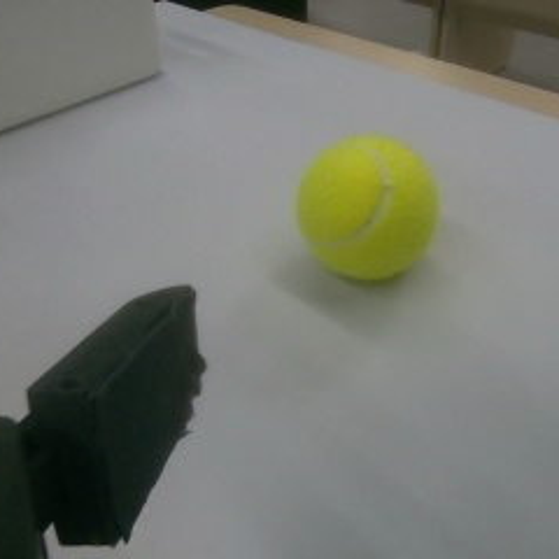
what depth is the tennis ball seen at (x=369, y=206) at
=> 21 cm
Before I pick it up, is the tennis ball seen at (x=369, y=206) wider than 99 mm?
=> no
